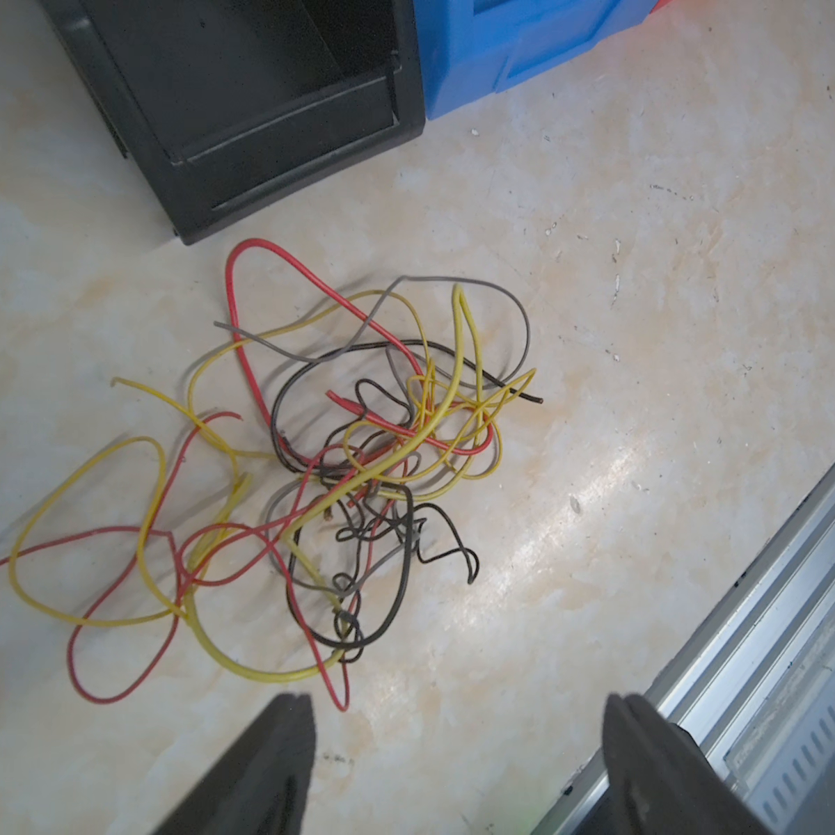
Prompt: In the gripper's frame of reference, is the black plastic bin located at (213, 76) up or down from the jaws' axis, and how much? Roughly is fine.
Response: It's 13 cm up in the gripper's frame.

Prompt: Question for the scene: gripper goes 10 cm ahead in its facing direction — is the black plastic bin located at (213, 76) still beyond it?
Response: yes

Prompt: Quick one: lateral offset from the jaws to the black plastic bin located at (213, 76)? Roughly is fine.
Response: Roughly 10 cm to the left.

